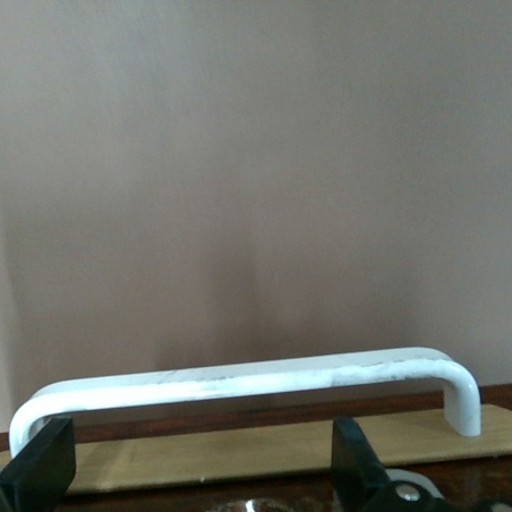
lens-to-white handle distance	6.6 inches
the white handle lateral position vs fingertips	3.1 inches to the right
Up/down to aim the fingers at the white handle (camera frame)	up
